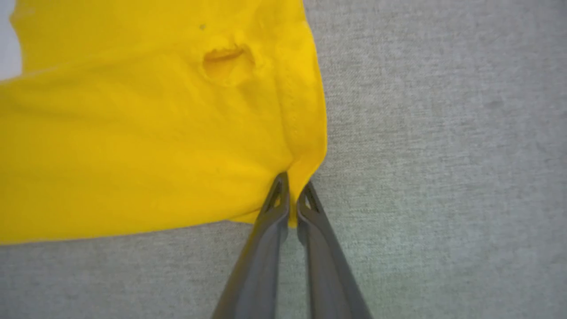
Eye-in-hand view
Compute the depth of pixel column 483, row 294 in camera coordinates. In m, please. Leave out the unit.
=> 0.096
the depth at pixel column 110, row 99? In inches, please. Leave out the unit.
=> 3.7
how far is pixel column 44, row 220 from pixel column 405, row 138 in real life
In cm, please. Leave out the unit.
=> 16.7
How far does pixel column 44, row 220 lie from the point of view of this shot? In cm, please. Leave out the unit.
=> 9.5
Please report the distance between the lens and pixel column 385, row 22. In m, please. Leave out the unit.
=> 0.095
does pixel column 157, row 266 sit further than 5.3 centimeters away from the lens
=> Yep
